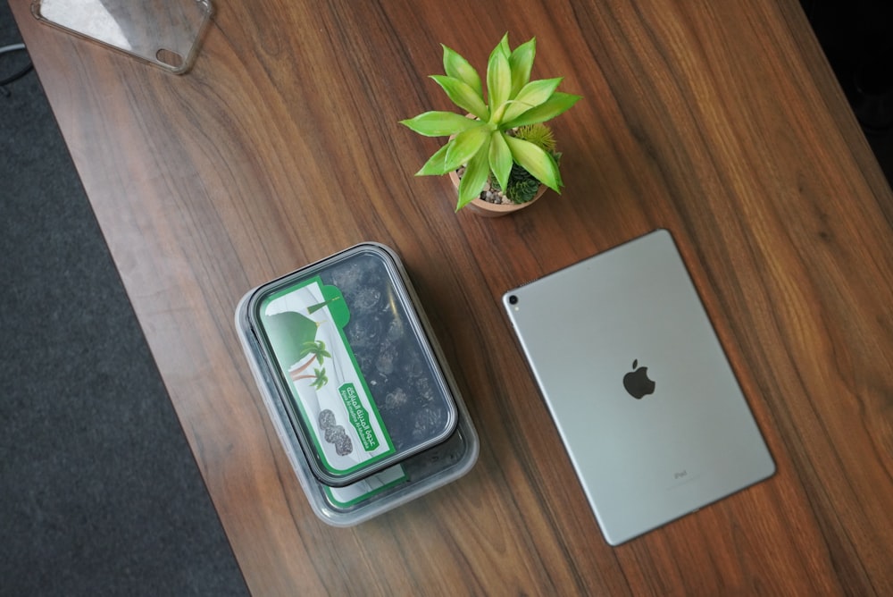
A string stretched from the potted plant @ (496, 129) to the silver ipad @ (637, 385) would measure 284 millimeters.
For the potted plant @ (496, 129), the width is 139 millimeters.
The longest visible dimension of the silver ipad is 248 millimeters.
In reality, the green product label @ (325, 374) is 60 millimeters wide.
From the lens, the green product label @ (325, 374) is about 855 millimeters away.
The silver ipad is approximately 164 millimeters in width.
